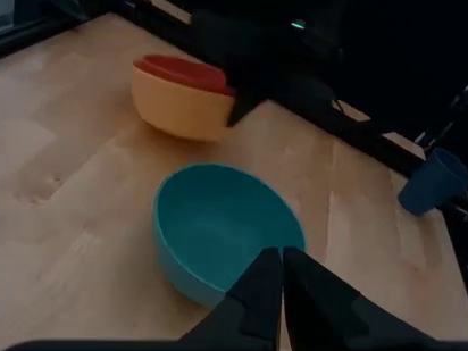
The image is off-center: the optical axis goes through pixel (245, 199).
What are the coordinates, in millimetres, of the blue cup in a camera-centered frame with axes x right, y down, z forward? [320, -32, 592]
